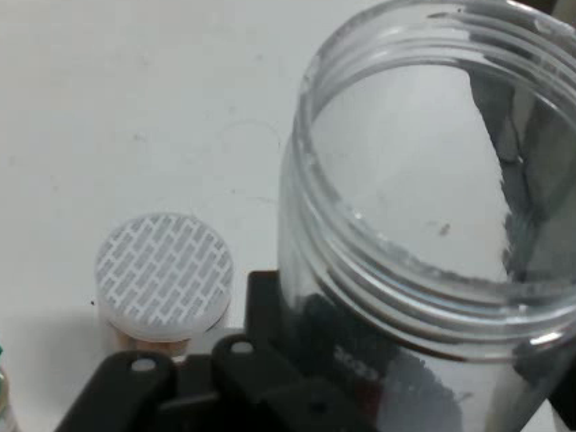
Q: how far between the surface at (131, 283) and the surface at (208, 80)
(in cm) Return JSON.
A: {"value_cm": 30.1}
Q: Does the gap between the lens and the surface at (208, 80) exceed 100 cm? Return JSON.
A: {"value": false}
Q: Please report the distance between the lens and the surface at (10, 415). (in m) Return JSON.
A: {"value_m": 0.398}
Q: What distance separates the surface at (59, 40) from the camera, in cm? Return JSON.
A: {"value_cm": 65.1}
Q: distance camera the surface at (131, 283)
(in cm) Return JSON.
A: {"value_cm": 37.2}
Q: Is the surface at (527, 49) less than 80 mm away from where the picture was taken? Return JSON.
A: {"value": false}
